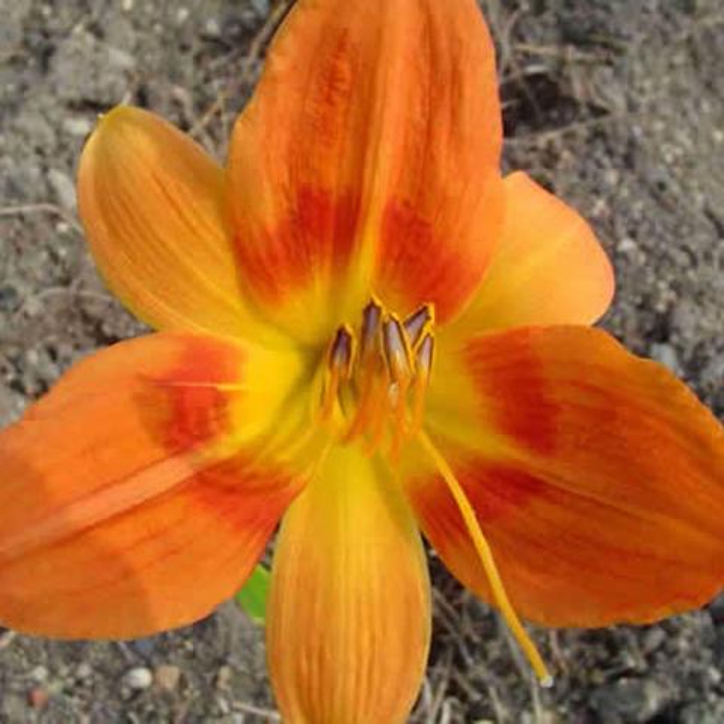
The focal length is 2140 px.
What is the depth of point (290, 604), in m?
0.32
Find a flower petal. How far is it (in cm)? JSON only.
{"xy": [160, 225], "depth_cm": 31.8}
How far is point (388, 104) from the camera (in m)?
0.31
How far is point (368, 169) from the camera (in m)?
0.32
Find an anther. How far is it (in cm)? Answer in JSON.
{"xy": [397, 350], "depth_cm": 31.7}
